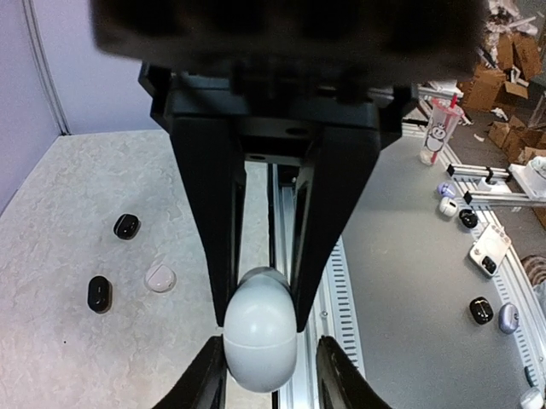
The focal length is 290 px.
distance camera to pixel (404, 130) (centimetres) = 86.2
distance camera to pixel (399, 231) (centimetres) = 56.3
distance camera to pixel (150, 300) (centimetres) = 43.7
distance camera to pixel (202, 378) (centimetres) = 6.6
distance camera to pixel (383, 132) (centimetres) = 10.5
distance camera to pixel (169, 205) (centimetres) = 58.9
